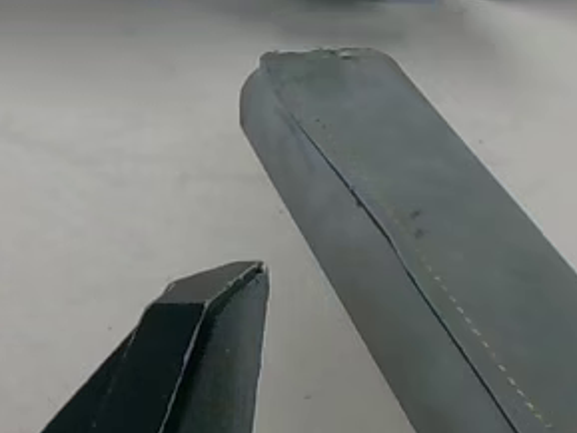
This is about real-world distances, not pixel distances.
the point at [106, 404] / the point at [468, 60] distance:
27.1 cm
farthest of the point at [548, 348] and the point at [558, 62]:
the point at [558, 62]
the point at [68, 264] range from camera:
19.4 cm
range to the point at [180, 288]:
8.8 cm
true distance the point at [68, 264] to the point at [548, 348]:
11.3 cm
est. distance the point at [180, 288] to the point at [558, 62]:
28.1 cm
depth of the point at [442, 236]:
18.4 cm
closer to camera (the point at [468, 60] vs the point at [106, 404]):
the point at [106, 404]
